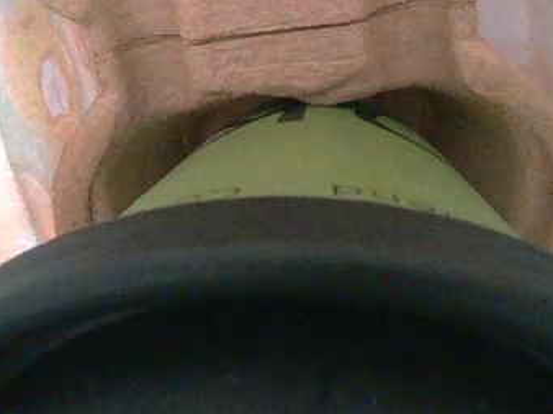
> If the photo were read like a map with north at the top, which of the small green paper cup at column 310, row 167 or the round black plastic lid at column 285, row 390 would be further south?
the round black plastic lid
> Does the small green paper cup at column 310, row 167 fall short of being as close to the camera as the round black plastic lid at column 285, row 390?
yes
